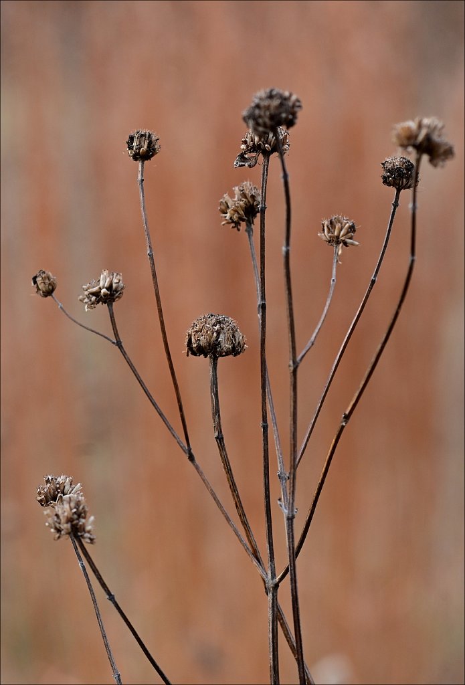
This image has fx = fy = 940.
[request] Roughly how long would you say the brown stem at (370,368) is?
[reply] 10.8 centimeters
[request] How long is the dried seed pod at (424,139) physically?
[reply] 1.3 centimeters
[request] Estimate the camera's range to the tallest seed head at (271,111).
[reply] 20.2 centimeters
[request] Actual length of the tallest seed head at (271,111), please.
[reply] 1.3 centimeters
